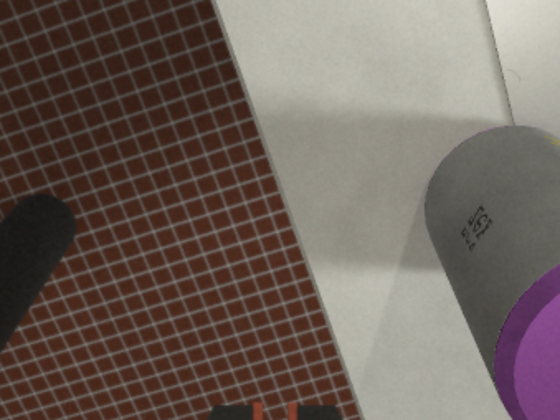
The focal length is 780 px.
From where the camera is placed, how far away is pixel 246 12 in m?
0.292

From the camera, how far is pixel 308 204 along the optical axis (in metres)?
0.319

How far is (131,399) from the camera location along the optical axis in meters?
1.156

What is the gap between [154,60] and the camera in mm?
974

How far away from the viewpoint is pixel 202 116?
99.9cm

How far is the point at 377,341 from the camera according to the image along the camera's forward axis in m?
0.342

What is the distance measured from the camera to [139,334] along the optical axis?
1.116 metres

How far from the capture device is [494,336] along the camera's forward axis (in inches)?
8.20

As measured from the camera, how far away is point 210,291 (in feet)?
3.576
